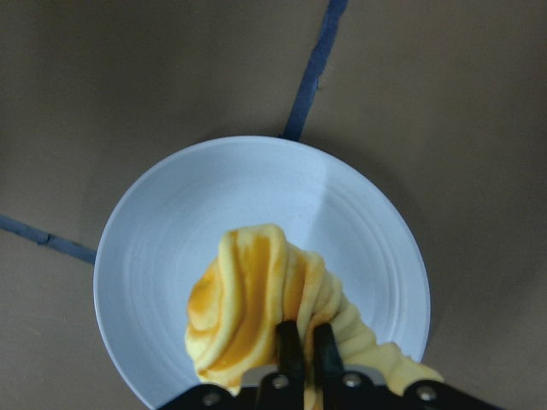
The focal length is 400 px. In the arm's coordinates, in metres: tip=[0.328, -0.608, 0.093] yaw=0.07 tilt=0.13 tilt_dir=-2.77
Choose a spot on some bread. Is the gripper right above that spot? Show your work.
Bread: at (256, 308)
Spot straight below the gripper: (313, 276)
Gap right in the picture ≈ -0.017 m
Gap up in the picture ≈ 0.021 m (measured parallel to the ground, though from here the point appears below the landing spot)
Picture right, in the arm's axes = (cos(yaw), sin(yaw)) = (cos(0.07), sin(0.07)) = (0.998, 0.070)
Picture up, in the arm's axes = (-sin(yaw), cos(yaw)) = (-0.070, 0.998)
Move = gap right * picture right + gap up * picture up = -0.017 * (0.998, 0.070) + 0.021 * (-0.070, 0.998) = (-0.018, 0.020) m
Target = tip + move = (0.328, -0.608) + (-0.018, 0.020) = (0.310, -0.588) m
Distance to move = sqrt((-0.018)^2 + 0.020^2) = 0.027 m
Lined up (within 0.02 m)? 0.027 >= 0.02, so no
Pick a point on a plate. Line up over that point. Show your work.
Plate: at (162, 248)
Spot straight below the gripper: (313, 276)
Gap right in the picture ≈ -0.096 m
Gap up in the picture ≈ 0.019 m
Picture right, in the arm's axes = (cos(yaw), sin(yaw)) = (cos(0.07), sin(0.07)) = (0.998, 0.070)
Picture up, in the arm's axes = (-sin(yaw), cos(yaw)) = (-0.070, 0.998)
Move = gap right * picture right + gap up * picture up = -0.096 * (0.998, 0.070) + 0.019 * (-0.070, 0.998) = (-0.097, 0.012) m
Target = tip + move = (0.328, -0.608) + (-0.097, 0.012) = (0.231, -0.596) m
Distance to move = sqrt((-0.097)^2 + 0.012^2) = 0.098 m
Lined up before the move (within 0.02 m)? 0.098 >= 0.02, so no
